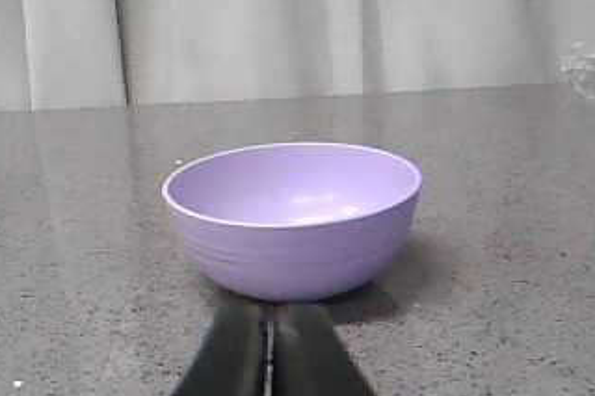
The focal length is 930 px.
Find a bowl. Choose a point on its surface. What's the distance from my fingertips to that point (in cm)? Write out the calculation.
Where the fingertips would meet: pixel (273, 375), depth ≈ 12.0 cm
Bowl: pixel (304, 227), depth ≈ 41.4 cm
Ahead = object depth - fingertip depth = 41.4 - 12.0 = 29.4 cm
Right of the fingertips ≈ 1.4 cm
Down from the fingertips ≈ 0.8 cm
Total distance = √(ahead² + right² + down²) = √(29.4² + 1.4² + 0.8²) = 29.4 cm
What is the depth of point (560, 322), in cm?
43.8
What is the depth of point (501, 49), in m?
0.918
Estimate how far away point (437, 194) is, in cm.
61.7
